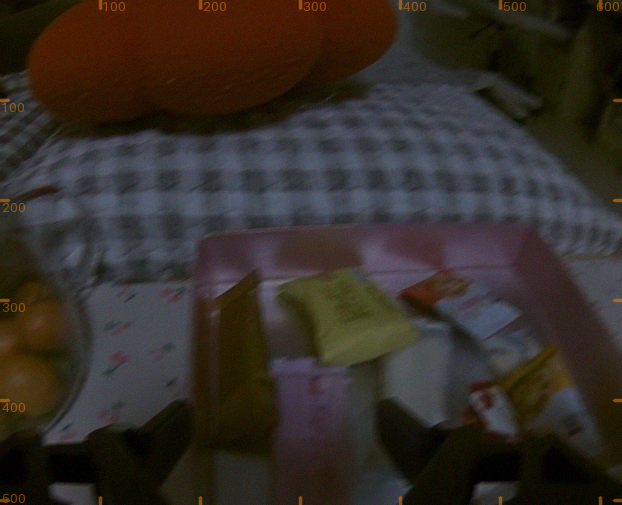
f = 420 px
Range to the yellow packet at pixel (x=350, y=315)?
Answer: The depth is 22.9 centimeters.
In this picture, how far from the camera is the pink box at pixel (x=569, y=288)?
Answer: It's about 25.6 centimeters away.
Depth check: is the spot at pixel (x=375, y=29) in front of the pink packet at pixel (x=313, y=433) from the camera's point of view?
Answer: nope
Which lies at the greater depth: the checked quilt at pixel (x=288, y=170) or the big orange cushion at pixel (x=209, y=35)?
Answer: The checked quilt, I'd say.
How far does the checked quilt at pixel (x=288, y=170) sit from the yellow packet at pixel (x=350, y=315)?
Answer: ~12.7 centimeters
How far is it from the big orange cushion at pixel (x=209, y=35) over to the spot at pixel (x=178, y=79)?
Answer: Roughly 3.7 centimeters.
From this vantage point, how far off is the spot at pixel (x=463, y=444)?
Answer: Its depth is about 8.7 centimeters.
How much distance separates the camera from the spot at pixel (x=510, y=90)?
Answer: Around 167.1 centimeters.
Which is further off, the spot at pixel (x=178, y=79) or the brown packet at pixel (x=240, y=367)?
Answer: The more distant is the spot at pixel (x=178, y=79).
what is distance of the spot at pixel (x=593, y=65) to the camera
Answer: It's roughly 165.3 centimeters from the lens.
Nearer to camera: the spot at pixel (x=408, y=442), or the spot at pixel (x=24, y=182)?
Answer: Going with the spot at pixel (x=408, y=442).
